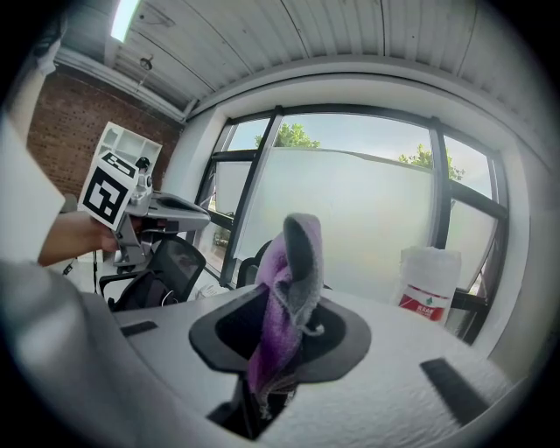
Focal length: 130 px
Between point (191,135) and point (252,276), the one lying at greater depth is point (191,135).
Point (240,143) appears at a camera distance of 171.0 cm.
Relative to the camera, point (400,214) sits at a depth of 79.6 cm.
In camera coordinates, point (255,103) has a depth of 136.0 cm.
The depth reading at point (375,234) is 86.7 cm.
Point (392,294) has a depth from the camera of 74.6 cm.
